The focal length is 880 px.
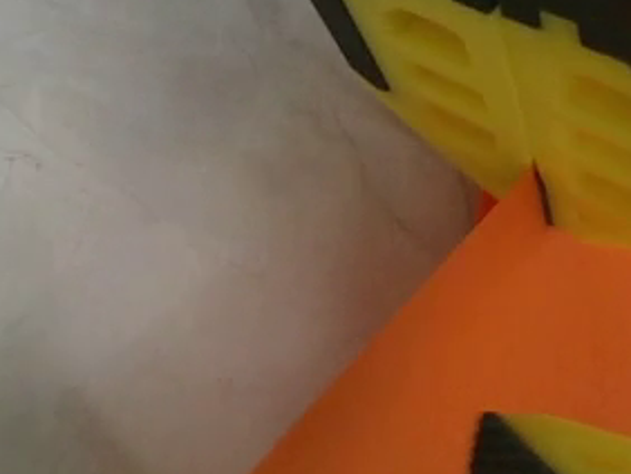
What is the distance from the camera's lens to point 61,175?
0.124 m

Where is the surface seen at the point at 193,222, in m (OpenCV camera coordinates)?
(-0.018, -0.002, 0.131)

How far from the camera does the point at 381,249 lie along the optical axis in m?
0.143

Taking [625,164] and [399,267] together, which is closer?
[625,164]

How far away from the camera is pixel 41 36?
12.3 centimetres

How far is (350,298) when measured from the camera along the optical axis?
0.141m

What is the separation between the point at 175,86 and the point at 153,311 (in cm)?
3.4

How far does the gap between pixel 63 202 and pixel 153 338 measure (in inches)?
0.93

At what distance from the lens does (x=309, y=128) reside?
0.458 ft

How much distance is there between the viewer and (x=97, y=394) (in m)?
0.125

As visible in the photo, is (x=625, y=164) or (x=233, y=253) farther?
(x=233, y=253)

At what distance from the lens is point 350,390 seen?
0.122m

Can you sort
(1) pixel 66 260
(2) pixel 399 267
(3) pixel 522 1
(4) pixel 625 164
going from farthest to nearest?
(2) pixel 399 267 → (1) pixel 66 260 → (4) pixel 625 164 → (3) pixel 522 1

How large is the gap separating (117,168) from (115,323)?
22mm

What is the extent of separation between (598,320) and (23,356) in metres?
0.082

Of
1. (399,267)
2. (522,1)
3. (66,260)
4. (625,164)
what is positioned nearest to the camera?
(522,1)

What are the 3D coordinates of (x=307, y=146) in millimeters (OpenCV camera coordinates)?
(-1, -14, 139)

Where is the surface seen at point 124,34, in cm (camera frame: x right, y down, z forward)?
(-2.9, -3.0, 12.8)

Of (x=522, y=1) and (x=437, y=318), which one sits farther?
(x=437, y=318)

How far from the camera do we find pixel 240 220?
0.134 m

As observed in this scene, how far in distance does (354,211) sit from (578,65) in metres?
0.068

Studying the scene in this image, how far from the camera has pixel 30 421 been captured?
121 millimetres

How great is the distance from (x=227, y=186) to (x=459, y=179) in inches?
1.58
